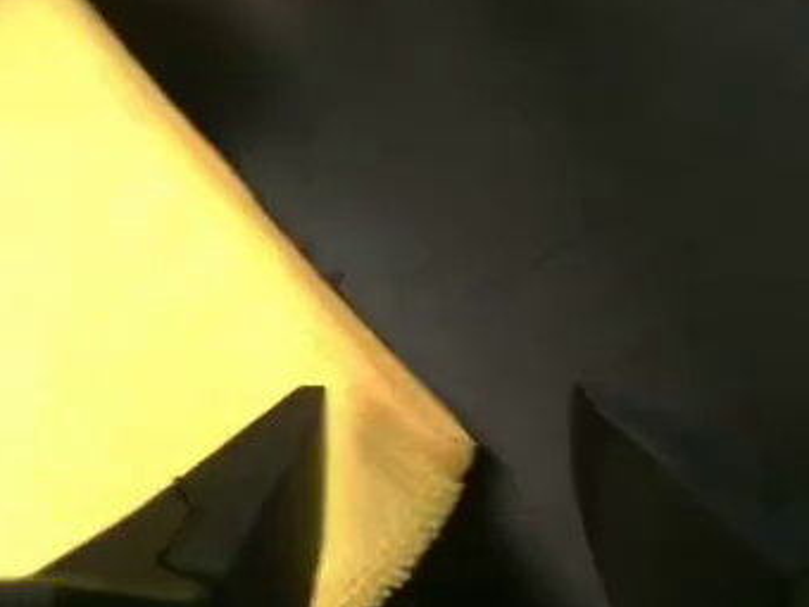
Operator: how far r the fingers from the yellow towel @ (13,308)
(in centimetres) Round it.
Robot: 10 centimetres
